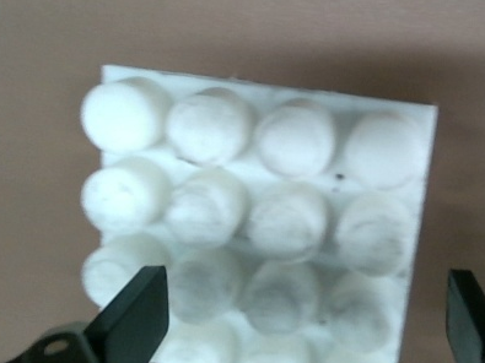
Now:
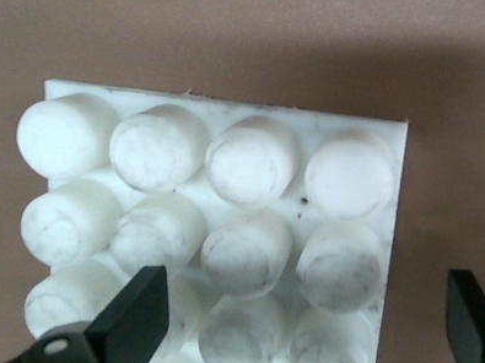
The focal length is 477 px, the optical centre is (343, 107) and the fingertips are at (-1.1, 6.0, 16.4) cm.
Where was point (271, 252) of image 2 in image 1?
[312, 220]
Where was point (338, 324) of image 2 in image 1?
[373, 286]
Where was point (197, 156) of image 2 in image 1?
[246, 133]
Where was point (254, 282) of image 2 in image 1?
[297, 248]
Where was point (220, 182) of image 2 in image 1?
[269, 156]
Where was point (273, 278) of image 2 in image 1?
[313, 245]
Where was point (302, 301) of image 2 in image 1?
[340, 265]
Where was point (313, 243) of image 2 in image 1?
[352, 212]
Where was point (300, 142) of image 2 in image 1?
[341, 122]
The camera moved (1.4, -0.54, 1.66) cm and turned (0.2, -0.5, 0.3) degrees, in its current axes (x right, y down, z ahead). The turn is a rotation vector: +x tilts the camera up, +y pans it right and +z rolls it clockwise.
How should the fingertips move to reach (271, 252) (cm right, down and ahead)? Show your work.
Same point in image 1: (312, 220)
Lens distortion: small
Without the rotation = (312, 220) rotated by (-0.2, 0.5, -0.3) degrees = (317, 222)
Parallax in x = 317 - 271 = 46 px
Pixels from centre = 317 - 343 = -26 px
Depth = (focal length * move right - pixels from centre * move ahead) / parallax = (477 * 1.4 - (-26) * 1.66) / 46 = (667.8 - (-43.16)) / 46 = 710.96 / 46 = 15.5 cm
Right of the camera = (x - centre x) * depth / focal length = (271 - 343) * 15.5 / 477 = -2.3 cm
Down from the camera = (y - centre y) * depth / focal length = (252 - 107) * 15.5 / 477 = 4.7 cm
Offset = (right, down, depth) - fingertips = (-2.3, 4.7, 15.5) - (-1.1, 6.0, 16.4) = (-1.2, -1.3, -0.9) cm
Would closing now pinch that exact spot? maybe
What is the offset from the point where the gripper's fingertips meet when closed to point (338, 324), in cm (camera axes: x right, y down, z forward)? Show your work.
Same point in image 1: (373, 286)
Lens distortion: small
Without the rotation = (373, 286) rotated by (-0.2, 0.5, -0.3) degrees = (378, 288)
Parallax in x = 378 - 338 = 40 px
Pixels from centre = 378 - 343 = 35 px
Depth = (focal length * move right - pixels from centre * move ahead) / parallax = (477 * 1.4 - 35 * 1.66) / 40 = (667.8 - 58.1) / 40 = 609.7 / 40 = 15.2 cm
Right of the camera = (x - centre x) * depth / focal length = (338 - 343) * 15.2 / 477 = -0.2 cm
Down from the camera = (y - centre y) * depth / focal length = (324 - 107) * 15.2 / 477 = 6.9 cm
Offset = (right, down, depth) - fingertips = (-0.2, 6.9, 15.2) - (-1.1, 6.0, 16.4) = (0.9, 0.9, -1.2) cm
Would closing now pinch that exact spot? yes
